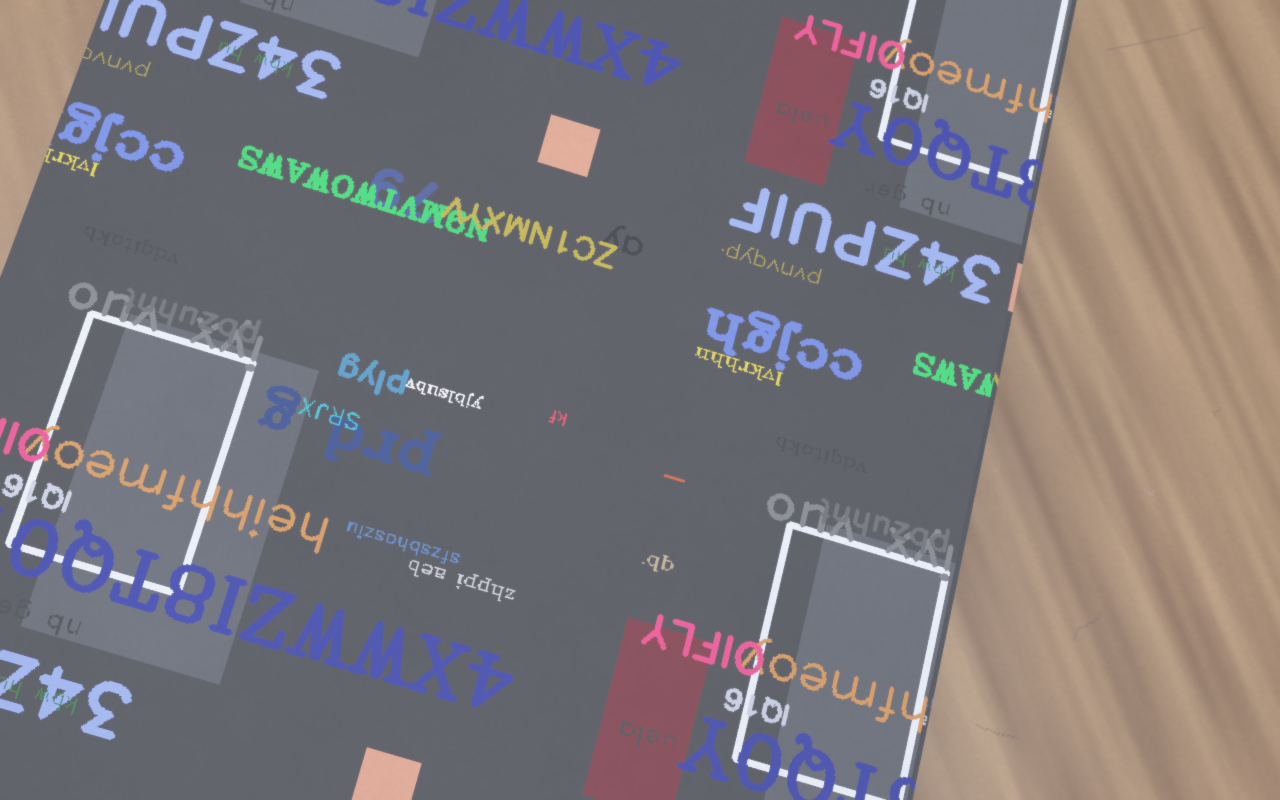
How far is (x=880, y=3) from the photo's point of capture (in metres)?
0.505

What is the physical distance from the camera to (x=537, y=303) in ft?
1.545

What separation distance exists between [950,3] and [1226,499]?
91 mm

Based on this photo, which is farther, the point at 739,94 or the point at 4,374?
the point at 739,94

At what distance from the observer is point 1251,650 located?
19.63 inches

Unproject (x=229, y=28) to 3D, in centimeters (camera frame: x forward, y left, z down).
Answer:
(48.0, 6.2, -5.6)

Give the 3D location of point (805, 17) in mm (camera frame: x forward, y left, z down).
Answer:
(501, -26, -61)

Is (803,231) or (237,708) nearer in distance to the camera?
(237,708)

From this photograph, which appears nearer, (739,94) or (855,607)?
(855,607)

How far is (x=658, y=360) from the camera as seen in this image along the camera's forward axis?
0.471m

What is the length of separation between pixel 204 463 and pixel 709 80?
0.103 m

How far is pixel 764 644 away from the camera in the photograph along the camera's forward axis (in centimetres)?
45.6

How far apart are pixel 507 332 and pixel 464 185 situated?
25mm

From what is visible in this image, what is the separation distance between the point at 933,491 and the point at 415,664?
0.083 metres

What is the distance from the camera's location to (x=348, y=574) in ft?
1.468

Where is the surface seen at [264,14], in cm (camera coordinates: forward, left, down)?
(48.2, 5.7, -5.9)

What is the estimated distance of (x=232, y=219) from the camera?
467 millimetres

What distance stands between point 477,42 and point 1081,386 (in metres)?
0.113

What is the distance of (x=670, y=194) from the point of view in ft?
1.585

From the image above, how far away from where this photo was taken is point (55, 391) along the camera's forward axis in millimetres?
450
